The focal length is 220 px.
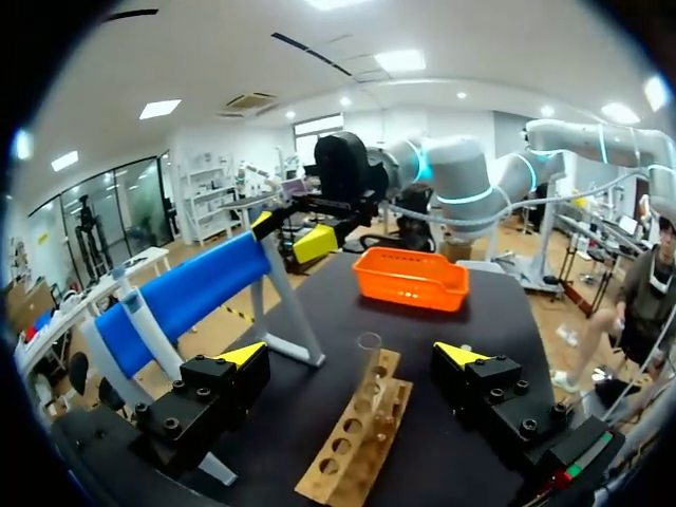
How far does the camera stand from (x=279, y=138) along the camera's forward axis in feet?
17.600

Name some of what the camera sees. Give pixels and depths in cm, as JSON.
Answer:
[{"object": "rack", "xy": [349, 455], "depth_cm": 17.5}]

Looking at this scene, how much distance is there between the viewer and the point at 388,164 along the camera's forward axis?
306 mm

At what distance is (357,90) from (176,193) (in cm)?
400.3

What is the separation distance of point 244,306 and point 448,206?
198.2 cm

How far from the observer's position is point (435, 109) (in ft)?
12.789

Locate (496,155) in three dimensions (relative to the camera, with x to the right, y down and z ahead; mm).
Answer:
(3339, -2451, 3817)

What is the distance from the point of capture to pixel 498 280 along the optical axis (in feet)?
2.018

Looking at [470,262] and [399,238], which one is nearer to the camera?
[399,238]

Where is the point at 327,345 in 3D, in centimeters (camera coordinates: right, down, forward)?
(-4.4, 17.2, 45.0)

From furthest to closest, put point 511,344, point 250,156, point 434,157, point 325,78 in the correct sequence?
point 250,156
point 325,78
point 511,344
point 434,157

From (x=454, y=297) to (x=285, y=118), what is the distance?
5891mm

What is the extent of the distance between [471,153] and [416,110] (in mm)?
5197

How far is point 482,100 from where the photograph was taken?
116.20 inches

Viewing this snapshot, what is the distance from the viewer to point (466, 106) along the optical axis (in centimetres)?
352.3

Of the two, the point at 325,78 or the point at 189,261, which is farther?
the point at 325,78

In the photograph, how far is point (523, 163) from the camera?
1.056ft

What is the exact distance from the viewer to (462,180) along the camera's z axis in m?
0.293
